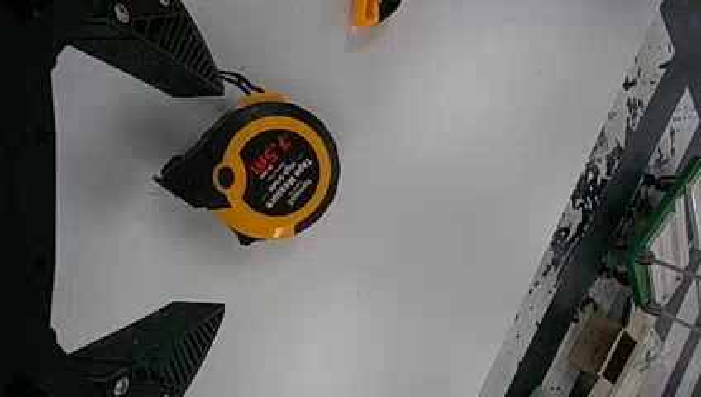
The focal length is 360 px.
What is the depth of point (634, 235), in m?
2.302
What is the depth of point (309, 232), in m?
0.253
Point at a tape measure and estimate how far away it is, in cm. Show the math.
Location: (257, 172)
Edge pixels: (213, 125), (311, 224)
Apparent span = √((311 − 213)² + (224 − 125)²) = 139 px
Physical span ≈ 7.3 cm
Distance = focal length × physical span ÷ apparent span = 360 × 7.3 ÷ 139 = 18.9 cm
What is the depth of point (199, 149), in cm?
17.2
